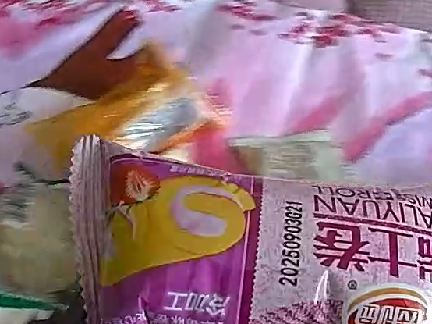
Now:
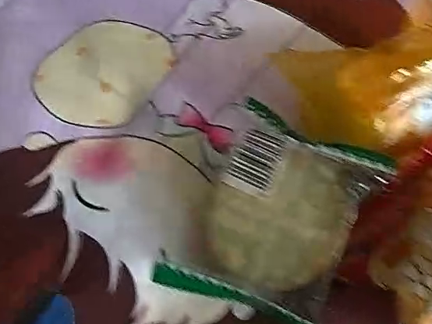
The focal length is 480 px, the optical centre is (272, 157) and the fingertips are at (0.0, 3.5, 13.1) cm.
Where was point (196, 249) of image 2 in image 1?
[5, 276]
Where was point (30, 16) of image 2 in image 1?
out of view
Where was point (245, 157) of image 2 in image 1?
[12, 204]
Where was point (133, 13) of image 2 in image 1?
out of view
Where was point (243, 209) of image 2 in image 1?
[14, 240]
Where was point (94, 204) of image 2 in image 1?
out of view
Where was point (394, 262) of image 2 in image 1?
[115, 256]
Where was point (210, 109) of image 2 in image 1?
[6, 177]
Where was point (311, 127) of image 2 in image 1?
[51, 172]
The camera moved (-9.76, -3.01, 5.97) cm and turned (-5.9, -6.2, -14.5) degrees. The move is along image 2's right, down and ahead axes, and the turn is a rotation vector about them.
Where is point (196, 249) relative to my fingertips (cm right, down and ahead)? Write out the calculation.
Same point in image 1: (5, 276)
Lens distortion: too large to triangulate
Depth by eye: about 18.3 cm
Right of the camera = (x - centre x) * depth / focal length = (196 - 272) * 18.3 / 480 = -2.9 cm
Down from the camera = (y - centre y) * depth / focal length = (249 - 157) * 18.3 / 480 = 3.5 cm
Offset = (right, down, depth) - fingertips = (-2.9, 3.5, 18.3) - (0.0, 3.5, 13.1) = (-2.9, 0.0, 5.2) cm
Would the fingertips close on that exact spot? no
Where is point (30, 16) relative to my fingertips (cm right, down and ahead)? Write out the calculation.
Same point in image 1: out of view, so can't triangulate
Depth by eye: about 22.1 cm
Right of the camera: about -12.7 cm
Down from the camera: about -7.4 cm
Offset = (right, down, depth) - fingertips = (-12.7, -7.4, 22.1) - (0.0, 3.5, 13.1) = (-12.7, -10.9, 9.0) cm
Would the fingertips close on that exact spot? no
